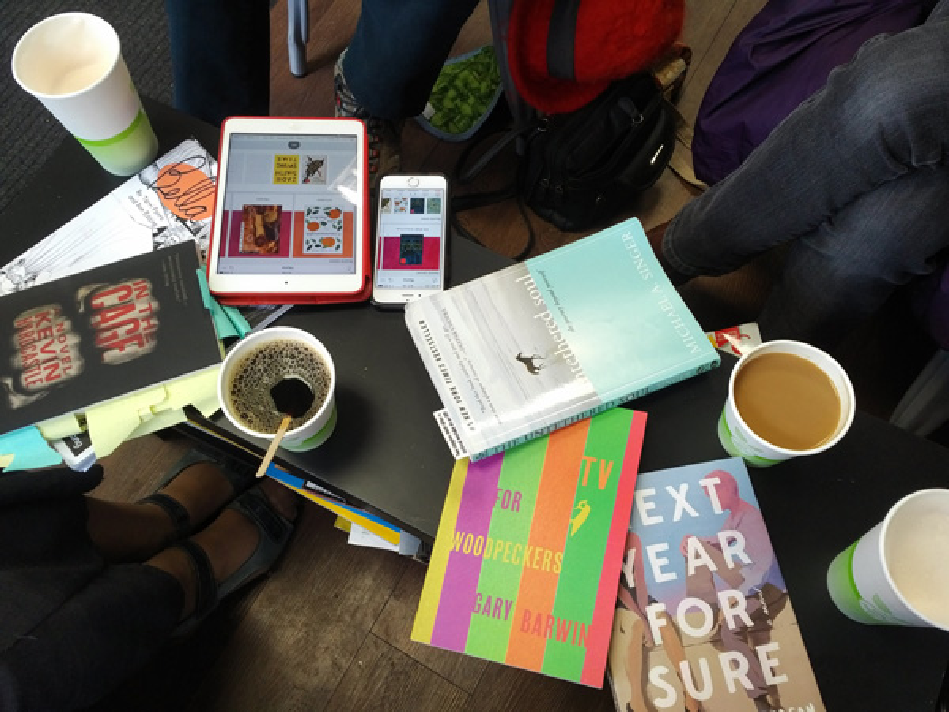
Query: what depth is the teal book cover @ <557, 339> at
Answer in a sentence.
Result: In this image, the depth of the teal book cover @ <557, 339> is roughly 731 mm.
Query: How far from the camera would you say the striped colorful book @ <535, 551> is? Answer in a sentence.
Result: From the viewpoint of this photo, the striped colorful book @ <535, 551> is 683 mm away.
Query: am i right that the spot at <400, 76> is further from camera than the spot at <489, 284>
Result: yes
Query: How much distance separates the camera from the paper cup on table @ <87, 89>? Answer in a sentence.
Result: By my estimate, the paper cup on table @ <87, 89> is 707 mm from the camera.
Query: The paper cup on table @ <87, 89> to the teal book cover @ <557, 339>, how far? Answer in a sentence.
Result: The estimated distance from the teal book cover @ <557, 339> to the paper cup on table @ <87, 89> is 415 mm.
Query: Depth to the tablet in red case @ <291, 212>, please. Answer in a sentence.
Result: The estimated depth of the tablet in red case @ <291, 212> from the camera is 760 mm.
